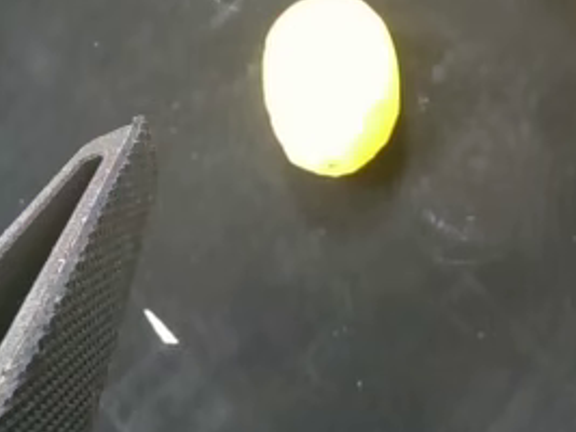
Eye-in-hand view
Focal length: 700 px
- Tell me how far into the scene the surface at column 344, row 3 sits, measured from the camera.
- Looks like 31.3 cm.
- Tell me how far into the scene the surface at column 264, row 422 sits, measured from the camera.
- Looks like 31.0 cm.
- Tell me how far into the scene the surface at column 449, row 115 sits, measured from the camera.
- Looks like 32.7 cm.
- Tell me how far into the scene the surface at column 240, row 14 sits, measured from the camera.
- Looks like 37.2 cm.
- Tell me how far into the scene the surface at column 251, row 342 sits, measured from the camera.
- Looks like 32.2 cm.
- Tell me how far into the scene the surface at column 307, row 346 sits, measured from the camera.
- Looks like 31.4 cm.
